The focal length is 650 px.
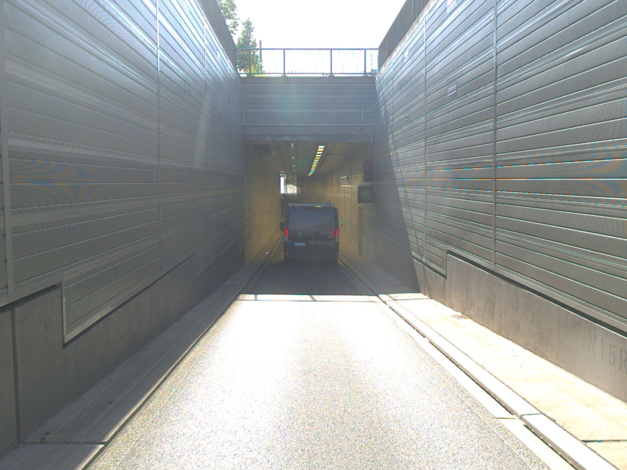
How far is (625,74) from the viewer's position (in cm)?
579

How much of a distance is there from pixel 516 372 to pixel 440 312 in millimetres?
4658

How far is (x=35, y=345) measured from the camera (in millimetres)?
4833

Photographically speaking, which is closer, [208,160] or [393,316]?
[393,316]

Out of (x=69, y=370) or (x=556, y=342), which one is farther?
(x=556, y=342)

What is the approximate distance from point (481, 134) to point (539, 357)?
3.85 meters

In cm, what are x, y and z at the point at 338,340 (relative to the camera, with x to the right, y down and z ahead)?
(34, 137, 891)

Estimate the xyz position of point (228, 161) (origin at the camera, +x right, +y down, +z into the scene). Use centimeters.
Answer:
(-241, -199, 1842)

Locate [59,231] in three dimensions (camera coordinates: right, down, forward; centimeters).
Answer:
(-207, -2, 531)

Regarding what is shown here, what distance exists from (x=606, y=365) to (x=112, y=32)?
5867 millimetres

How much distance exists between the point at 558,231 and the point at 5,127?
5.66m

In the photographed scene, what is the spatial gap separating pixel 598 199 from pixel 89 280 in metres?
4.91

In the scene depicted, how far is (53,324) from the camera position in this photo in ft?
16.9

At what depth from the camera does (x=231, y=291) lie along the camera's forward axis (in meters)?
14.8

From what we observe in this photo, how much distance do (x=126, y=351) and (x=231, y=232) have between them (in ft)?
39.4

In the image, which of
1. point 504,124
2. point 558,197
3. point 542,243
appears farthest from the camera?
point 504,124

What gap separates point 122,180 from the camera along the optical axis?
7.24 m

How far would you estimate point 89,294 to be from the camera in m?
6.08

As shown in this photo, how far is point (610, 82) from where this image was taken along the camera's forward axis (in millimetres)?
6057

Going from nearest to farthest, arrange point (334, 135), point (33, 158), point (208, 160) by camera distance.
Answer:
point (33, 158), point (208, 160), point (334, 135)

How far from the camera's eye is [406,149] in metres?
17.3

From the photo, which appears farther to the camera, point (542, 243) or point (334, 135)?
point (334, 135)

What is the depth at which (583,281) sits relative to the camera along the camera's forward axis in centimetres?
668
